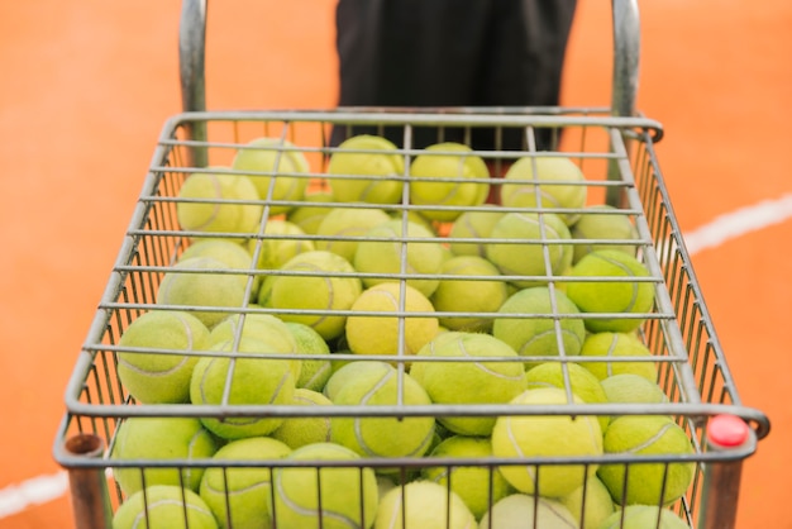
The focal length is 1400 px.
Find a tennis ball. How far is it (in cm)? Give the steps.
Position in the image: (470, 377)
Endpoints: (410, 370), (526, 385)
Apparent size = √((526 − 410)² + (385 − 370)²) = 117 px
Real size ≈ 6.7 cm
Depth = focal length × real size ÷ apparent size = 1400 × 6.7 ÷ 117 = 80.2 cm
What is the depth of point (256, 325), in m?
0.815
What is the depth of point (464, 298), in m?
0.936
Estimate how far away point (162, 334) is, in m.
0.816
